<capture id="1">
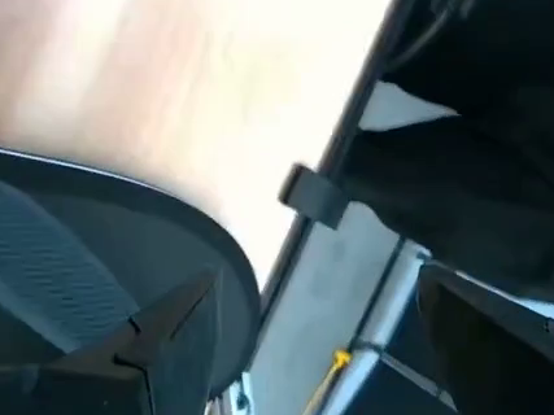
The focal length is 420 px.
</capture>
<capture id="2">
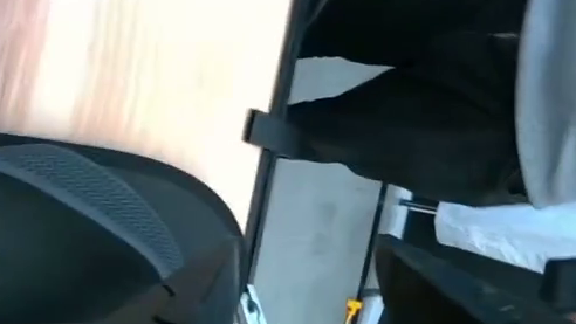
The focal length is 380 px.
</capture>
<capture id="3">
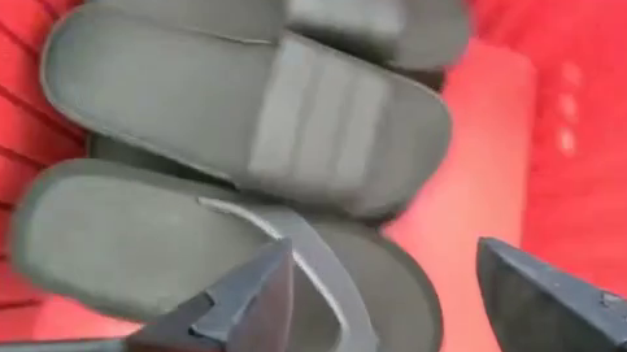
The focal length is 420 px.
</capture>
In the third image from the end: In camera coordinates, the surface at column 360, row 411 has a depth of 184.6 centimeters.
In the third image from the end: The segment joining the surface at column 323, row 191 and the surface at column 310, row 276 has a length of 127.1 centimeters.
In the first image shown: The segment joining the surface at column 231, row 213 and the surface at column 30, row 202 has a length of 10.1 centimeters.
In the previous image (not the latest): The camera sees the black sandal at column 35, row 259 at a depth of 17.1 centimeters.
